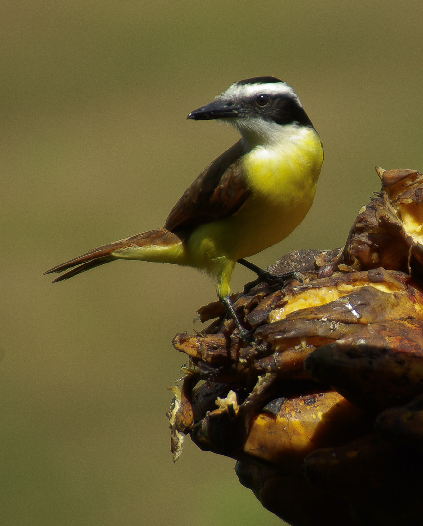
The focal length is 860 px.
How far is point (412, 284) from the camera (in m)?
0.32
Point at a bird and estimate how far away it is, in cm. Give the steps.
Position in the image: (233, 190)
Edge pixels: (57, 281), (305, 112)
Size in pixels = sqrt((305 - 57)^2 + (281 - 112)^2) = 300 px
Physical size: about 15.8 cm
Distance = focal length * physical size / size in pixels = 860 * 15.8 / 300 = 45.3 cm
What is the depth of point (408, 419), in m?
0.27
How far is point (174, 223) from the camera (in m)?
0.47
